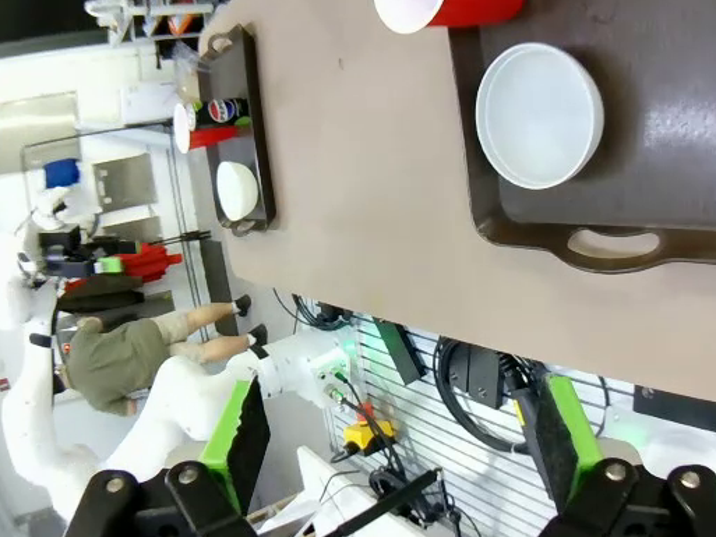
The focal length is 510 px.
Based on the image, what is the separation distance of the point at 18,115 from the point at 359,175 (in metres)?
3.828

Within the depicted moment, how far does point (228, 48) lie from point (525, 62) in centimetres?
72.0

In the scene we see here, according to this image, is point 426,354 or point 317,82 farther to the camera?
point 426,354

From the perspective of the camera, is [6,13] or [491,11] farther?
[6,13]

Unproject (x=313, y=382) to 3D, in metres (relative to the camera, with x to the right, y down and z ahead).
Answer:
(-0.098, 0.247, 1.074)

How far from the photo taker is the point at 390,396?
1.013 meters

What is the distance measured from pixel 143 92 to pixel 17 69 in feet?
3.622

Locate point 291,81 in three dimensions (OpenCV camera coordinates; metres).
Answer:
(-0.109, -0.294, 0.760)

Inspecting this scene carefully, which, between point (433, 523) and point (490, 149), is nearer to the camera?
point (490, 149)

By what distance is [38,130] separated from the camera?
3.328 metres

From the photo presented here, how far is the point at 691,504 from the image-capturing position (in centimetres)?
7.5

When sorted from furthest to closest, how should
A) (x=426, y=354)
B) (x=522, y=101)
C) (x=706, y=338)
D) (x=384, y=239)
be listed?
(x=426, y=354) > (x=384, y=239) > (x=522, y=101) > (x=706, y=338)

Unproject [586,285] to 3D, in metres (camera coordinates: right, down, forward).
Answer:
(0.203, 0.016, 0.419)

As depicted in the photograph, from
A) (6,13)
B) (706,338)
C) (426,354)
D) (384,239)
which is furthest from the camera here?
(6,13)

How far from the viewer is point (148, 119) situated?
377.6 centimetres

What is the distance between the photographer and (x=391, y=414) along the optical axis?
1025 mm

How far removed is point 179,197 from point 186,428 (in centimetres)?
343.6

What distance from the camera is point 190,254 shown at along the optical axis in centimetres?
411.7

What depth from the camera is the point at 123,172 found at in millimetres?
3764

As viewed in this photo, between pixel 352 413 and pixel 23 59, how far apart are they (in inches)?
151.65

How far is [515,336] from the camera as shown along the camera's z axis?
50.7 centimetres

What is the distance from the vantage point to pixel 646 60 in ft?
1.034

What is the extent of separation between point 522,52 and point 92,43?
13.493 feet
